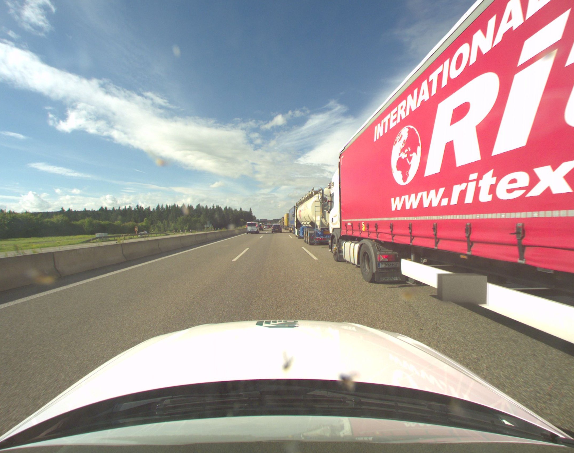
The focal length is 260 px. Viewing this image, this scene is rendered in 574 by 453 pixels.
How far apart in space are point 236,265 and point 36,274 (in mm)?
5807

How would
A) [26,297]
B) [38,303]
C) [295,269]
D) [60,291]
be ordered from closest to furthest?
1. [38,303]
2. [26,297]
3. [60,291]
4. [295,269]

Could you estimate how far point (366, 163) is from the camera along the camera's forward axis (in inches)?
253

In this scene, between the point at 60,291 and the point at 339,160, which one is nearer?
the point at 60,291

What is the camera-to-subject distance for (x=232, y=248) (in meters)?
16.7

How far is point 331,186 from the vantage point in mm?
11104

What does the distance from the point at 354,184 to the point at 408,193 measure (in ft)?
9.75

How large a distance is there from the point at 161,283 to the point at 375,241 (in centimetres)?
555

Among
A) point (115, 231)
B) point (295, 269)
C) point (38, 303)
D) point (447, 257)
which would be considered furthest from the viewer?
point (115, 231)

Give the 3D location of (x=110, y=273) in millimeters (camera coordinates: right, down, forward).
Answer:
(-5811, 1521, 8212)

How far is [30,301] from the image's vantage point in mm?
5105

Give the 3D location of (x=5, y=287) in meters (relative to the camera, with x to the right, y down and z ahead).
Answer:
(-6.93, 1.49, 6.02)

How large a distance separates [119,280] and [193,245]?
12.2 meters

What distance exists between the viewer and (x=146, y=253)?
13016 millimetres

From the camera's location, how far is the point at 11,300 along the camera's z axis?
206 inches

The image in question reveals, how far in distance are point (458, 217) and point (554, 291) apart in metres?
1.14

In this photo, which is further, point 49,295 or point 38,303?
point 49,295

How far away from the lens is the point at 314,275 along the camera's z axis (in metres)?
7.55

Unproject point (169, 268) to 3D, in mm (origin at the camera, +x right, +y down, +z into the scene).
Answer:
(-4226, 1486, 9057)

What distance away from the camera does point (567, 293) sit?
2.80 meters

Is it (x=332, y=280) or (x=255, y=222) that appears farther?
(x=255, y=222)

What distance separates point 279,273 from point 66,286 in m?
5.72

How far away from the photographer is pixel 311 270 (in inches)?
326
